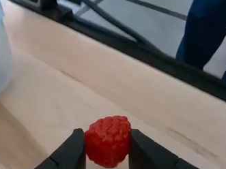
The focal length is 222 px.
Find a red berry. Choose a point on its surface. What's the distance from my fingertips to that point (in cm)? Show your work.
Where the fingertips would meet: at (110, 141), depth ≈ 11.0 cm
Red berry: at (108, 140), depth ≈ 9.7 cm
Ahead = object depth - fingertip depth = 9.7 - 11.0 = -1.3 cm
Right of the fingertips ≈ -0.2 cm
Down from the fingertips ≈ -0.2 cm
Distance = √(ahead² + right² + down²) = √((-1.3)² + (-0.2)² + (-0.2)²) = 1.3 cm
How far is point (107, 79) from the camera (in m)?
0.181
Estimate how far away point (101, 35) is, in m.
0.213
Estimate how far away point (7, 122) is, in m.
0.159
